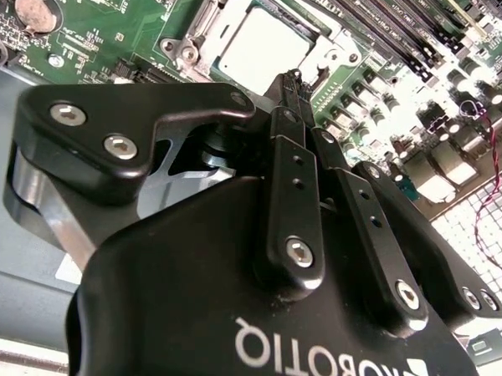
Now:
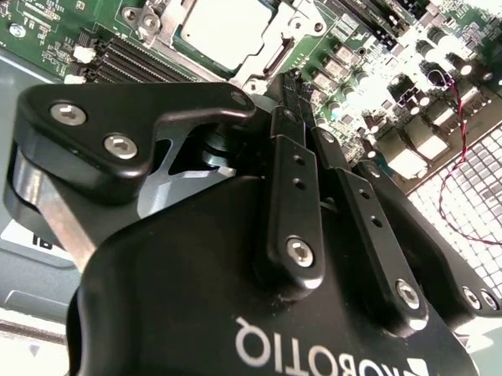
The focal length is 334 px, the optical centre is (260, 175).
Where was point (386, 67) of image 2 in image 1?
[417, 95]
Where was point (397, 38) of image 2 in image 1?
[431, 69]
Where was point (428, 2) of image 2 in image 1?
[463, 36]
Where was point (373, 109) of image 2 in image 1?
[401, 135]
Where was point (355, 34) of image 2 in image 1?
[388, 64]
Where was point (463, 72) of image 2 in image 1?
[494, 101]
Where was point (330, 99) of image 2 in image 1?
[359, 125]
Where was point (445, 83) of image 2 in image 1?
[477, 113]
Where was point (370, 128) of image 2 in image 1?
[398, 153]
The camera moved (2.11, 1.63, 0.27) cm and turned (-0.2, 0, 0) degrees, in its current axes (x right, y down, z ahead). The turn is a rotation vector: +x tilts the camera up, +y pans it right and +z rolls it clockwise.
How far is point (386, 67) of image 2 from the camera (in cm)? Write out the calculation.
Same point in image 1: (417, 95)
Lens distortion: small
Without the rotation = (417, 95) rotated by (0.2, 0, 0) degrees = (417, 94)
Disparity in x = 417 - 386 = 31 px
Pixels from centre = 417 - 260 = 157 px
Depth = (focal length × move right - pixels from centre × move ahead) / disparity = (334 × 2.11 - 157 × 0.27) / 31 = (704.74 - 42.39) / 31 = 662.35 / 31 = 21.4 cm
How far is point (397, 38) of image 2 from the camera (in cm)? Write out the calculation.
Same point in image 1: (431, 69)
Lens distortion: small
Without the rotation = (431, 69) rotated by (0.2, 0, 0) degrees = (431, 68)
Disparity in x = 431 - 397 = 34 px
Pixels from centre = 431 - 260 = 171 px
Depth = (focal length × move right - pixels from centre × move ahead) / disparity = (334 × 2.11 - 171 × 0.27) / 34 = (704.74 - 46.17) / 34 = 658.57 / 34 = 19.4 cm
